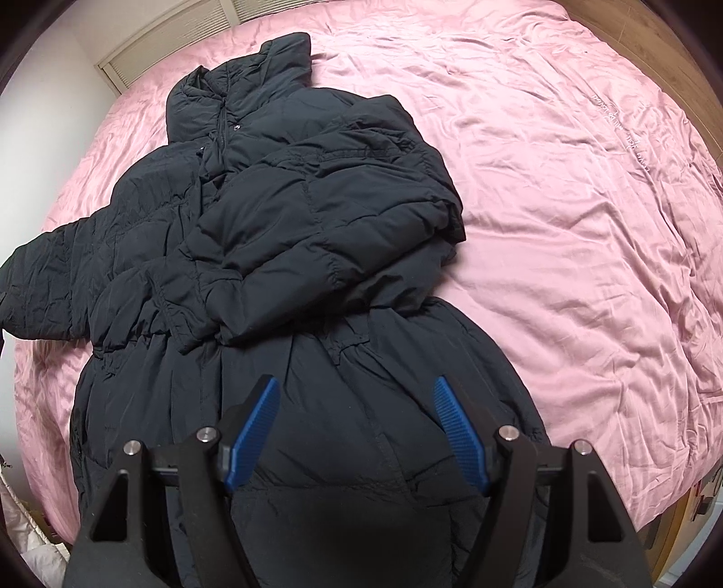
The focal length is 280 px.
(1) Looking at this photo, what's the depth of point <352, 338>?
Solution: 23.7 cm
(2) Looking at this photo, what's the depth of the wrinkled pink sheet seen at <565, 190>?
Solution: 28.3 cm
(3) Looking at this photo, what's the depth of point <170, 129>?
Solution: 33.7 cm
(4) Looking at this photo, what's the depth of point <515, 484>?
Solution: 5.2 cm
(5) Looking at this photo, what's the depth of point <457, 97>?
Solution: 33.7 cm
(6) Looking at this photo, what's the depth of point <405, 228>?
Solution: 21.1 cm
